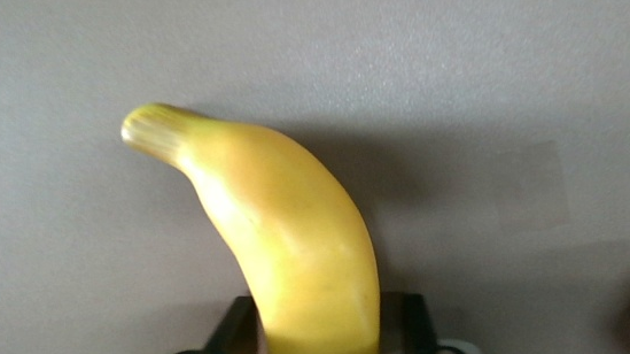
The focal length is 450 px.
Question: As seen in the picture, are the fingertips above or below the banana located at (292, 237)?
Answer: The fingertips appear below the banana located at (292, 237) in the picture.

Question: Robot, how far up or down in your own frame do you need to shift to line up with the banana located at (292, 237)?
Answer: Shift 4.1 cm up to line up.

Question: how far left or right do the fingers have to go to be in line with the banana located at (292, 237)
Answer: 0.8 cm to the left, more or less.

